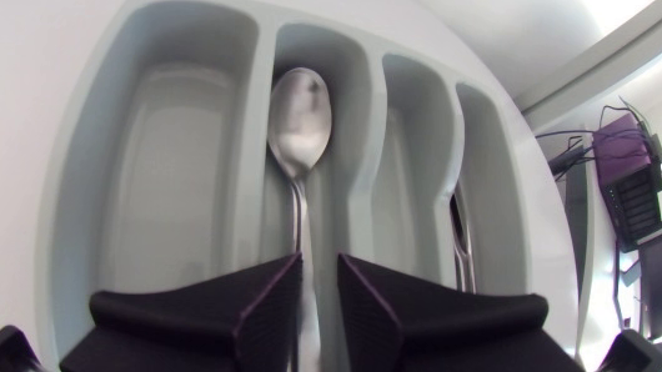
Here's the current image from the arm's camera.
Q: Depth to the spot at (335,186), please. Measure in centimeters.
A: I'd say 16.5 centimeters.
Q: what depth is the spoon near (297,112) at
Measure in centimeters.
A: Roughly 15.6 centimeters from the viewpoint.
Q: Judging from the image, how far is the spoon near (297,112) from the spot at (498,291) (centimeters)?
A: Approximately 19.3 centimeters.
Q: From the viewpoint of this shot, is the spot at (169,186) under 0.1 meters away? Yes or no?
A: No.
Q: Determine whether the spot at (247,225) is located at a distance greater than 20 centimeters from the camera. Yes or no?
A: No.
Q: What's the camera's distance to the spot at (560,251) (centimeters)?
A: About 30.3 centimeters.
